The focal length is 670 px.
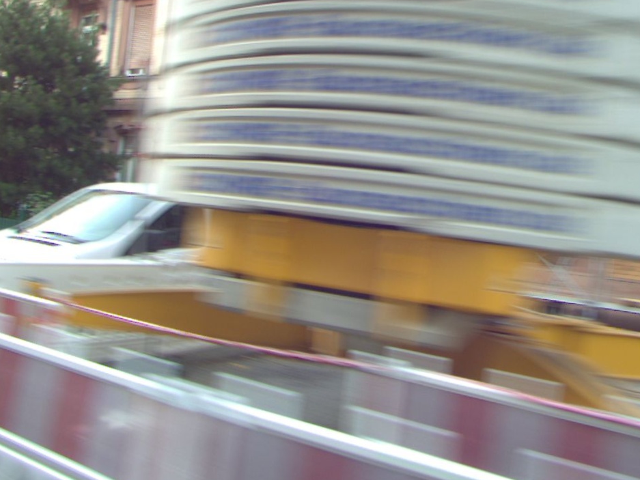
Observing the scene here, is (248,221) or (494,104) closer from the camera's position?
(494,104)

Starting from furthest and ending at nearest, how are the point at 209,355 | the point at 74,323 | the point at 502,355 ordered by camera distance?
the point at 209,355
the point at 74,323
the point at 502,355

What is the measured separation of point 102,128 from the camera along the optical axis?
18.5 metres

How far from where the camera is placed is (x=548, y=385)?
362cm

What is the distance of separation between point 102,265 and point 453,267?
13.8 feet

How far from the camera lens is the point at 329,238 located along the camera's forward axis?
3642 mm

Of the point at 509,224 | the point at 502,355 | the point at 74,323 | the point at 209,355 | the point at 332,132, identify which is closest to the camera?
the point at 509,224

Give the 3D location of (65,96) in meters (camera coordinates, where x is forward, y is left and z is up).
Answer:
(17.48, 6.24, 3.39)

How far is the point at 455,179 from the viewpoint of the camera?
323cm

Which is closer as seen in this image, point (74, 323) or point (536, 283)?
point (536, 283)

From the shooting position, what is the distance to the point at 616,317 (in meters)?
11.5

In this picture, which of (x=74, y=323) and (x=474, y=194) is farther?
(x=74, y=323)

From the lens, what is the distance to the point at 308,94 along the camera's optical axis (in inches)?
139

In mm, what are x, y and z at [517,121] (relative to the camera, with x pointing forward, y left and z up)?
(3178, -949, 546)

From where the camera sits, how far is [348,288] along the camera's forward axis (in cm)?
355

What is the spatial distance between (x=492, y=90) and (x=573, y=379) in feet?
4.86

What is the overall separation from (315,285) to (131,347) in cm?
378

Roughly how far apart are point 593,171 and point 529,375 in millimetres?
1287

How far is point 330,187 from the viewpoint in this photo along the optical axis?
135 inches

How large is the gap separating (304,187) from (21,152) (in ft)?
51.4

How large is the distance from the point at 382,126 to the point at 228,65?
1.06m

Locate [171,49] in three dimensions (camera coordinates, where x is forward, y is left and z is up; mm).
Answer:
(4499, 943, 1176)

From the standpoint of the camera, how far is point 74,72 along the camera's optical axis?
58.2 feet
